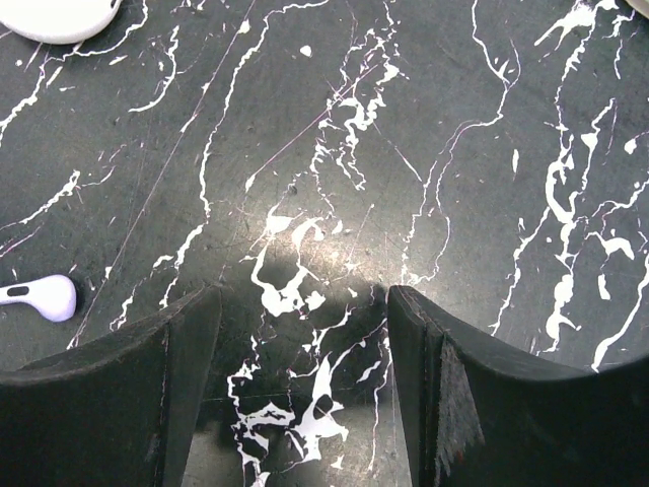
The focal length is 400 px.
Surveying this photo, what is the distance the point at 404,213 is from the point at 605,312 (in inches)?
4.02

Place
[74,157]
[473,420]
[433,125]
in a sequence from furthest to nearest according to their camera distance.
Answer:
[433,125]
[74,157]
[473,420]

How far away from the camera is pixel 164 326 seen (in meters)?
0.10

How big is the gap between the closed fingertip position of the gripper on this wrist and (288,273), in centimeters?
1.3

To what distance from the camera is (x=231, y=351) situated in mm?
153

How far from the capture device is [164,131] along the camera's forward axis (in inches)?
6.14

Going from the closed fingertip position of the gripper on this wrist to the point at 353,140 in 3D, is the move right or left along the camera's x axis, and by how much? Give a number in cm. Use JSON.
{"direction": "right", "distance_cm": 2.0}

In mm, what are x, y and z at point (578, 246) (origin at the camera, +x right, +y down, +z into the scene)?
(113, -1, 176)

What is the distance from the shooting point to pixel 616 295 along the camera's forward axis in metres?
0.18

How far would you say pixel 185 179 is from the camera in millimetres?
156

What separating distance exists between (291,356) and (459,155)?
0.11 metres

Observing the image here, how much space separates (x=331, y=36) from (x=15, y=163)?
134 mm

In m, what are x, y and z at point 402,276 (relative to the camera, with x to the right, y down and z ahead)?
(0.032, 0.012, 0.164)

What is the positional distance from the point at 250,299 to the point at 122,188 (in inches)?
2.57

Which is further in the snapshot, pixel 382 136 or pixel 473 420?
pixel 382 136

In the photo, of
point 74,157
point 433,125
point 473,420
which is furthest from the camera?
point 433,125

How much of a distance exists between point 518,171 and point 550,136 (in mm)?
24

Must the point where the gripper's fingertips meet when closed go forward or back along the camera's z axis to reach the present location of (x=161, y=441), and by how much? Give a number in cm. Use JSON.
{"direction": "back", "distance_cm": 5.7}

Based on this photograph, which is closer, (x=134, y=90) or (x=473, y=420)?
(x=473, y=420)

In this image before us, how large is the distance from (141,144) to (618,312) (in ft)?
0.71

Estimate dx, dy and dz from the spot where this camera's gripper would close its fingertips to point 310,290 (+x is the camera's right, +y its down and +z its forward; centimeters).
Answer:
(0.2, 0.0, 1.0)

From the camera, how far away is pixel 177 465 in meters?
0.10

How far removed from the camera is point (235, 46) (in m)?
0.16

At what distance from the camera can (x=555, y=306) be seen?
17.3 cm

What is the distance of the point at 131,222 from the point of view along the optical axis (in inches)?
5.97

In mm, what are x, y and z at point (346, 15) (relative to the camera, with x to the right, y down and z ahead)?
(9, -99, 170)
